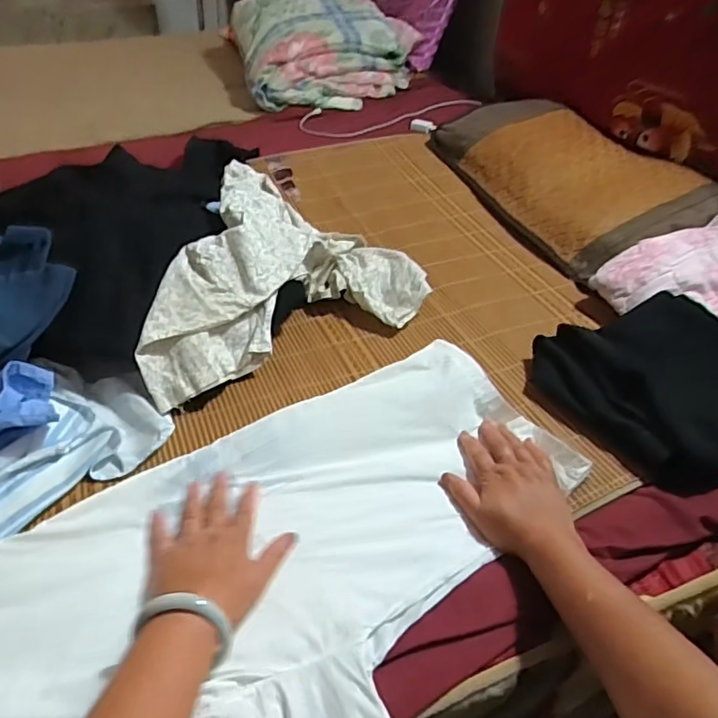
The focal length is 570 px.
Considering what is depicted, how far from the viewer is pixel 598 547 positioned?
1.812 feet

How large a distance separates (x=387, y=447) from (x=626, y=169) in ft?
2.522

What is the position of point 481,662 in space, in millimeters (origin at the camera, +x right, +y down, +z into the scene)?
(104, 258, 480)

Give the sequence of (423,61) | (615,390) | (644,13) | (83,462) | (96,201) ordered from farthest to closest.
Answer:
(423,61) > (644,13) > (96,201) > (615,390) > (83,462)

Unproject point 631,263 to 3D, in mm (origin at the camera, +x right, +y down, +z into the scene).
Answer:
(396, -138, 841)

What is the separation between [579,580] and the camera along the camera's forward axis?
464 millimetres

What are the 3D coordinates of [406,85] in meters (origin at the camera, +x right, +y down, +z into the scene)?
(0.129, -0.740, 1.569)

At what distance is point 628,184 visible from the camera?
1033mm

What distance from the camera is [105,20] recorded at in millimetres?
2302

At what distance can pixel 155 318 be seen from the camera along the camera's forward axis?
26.10 inches

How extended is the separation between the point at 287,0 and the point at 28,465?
1437mm

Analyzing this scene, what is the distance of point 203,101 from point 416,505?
131.4 centimetres

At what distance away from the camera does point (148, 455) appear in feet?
2.001

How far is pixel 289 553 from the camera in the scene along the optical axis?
20.91 inches

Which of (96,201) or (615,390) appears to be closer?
(615,390)

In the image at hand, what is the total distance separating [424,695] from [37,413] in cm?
44.3

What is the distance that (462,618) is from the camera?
497mm

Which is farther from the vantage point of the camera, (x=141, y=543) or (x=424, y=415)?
(x=424, y=415)

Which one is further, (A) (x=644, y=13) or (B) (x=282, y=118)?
(B) (x=282, y=118)

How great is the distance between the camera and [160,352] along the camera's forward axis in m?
0.664

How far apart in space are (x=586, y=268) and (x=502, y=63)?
844mm

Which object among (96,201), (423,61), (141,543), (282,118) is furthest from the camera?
(423,61)

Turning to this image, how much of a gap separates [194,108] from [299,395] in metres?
1.070
